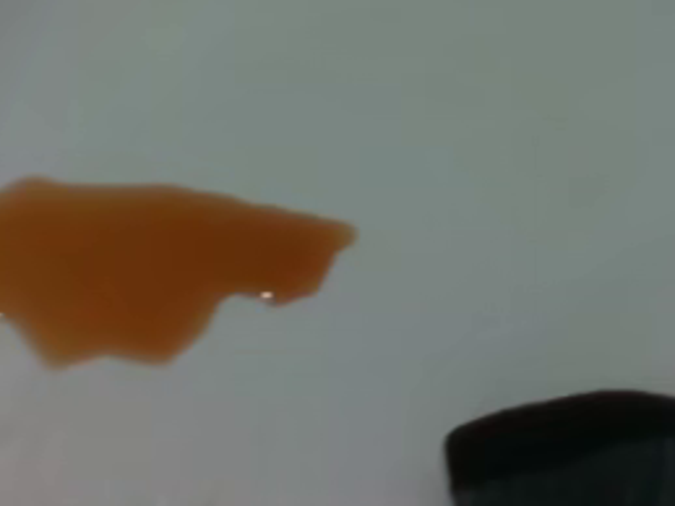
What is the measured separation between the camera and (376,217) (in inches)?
10.61

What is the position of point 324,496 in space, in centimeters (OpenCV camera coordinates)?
(-0.2, 3.7, 24.9)

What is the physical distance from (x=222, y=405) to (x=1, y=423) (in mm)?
34

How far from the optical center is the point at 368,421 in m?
0.254

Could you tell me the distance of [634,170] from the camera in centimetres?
27.6

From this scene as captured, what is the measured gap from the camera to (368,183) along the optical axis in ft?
0.893

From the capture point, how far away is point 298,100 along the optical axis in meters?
0.279

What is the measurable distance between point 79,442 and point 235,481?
2.5 centimetres

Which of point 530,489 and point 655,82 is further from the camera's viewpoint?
point 655,82

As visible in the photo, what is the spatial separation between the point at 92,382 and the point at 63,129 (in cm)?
4.6

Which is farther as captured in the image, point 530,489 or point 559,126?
point 559,126

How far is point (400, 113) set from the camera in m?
0.278

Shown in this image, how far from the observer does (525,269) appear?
10.50 inches

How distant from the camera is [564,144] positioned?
278mm

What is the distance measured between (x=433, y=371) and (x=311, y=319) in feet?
0.072

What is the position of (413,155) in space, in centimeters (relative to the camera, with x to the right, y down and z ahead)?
(1.3, -1.7, 27.5)

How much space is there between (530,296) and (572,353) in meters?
0.012

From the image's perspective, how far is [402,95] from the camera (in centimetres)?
28.0

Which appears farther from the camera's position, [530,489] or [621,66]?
[621,66]

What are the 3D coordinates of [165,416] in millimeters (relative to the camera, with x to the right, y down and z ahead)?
(-27, 25, 253)
